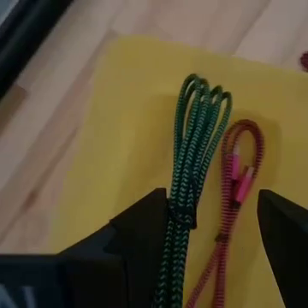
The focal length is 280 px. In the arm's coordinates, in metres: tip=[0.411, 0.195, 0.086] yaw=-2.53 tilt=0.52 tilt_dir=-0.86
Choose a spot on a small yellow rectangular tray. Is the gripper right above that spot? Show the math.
Small yellow rectangular tray: pixel (131, 112)
Where the gripper would land: (214, 204)
Error right in the picture ~ -0.058 m
Error up in the picture ~ 0.065 m
Picture right, in the arm's axes = (cos(yaw), sin(yaw)) = (cos(-2.53), sin(-2.53)) = (-0.819, -0.574)
Picture up, in the arm's axes = (-sin(yaw), cos(yaw)) = (0.574, -0.819)
Move = error right * picture right + error up * picture up = -0.058 * (-0.819, -0.574) + 0.065 * (0.574, -0.819) = (0.085, -0.020) m
Target = tip + move = (0.411, 0.195) + (0.085, -0.020) = (0.496, 0.175) m
Distance to move = sqrt(0.085**2 + (-0.020)**2) = 0.087 m
Lined up (within 0.02 m)? 0.087 >= 0.02, so no
